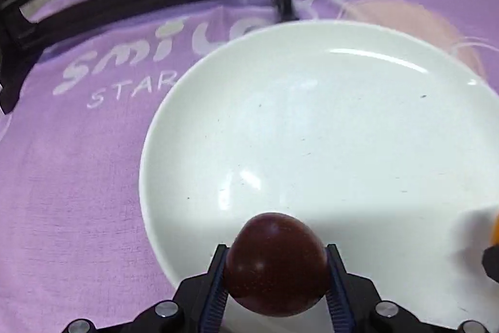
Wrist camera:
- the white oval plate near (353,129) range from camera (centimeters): 19.8
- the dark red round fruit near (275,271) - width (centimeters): 3.8
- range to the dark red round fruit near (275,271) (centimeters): 9.5
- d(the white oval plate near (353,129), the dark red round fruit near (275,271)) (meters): 0.134
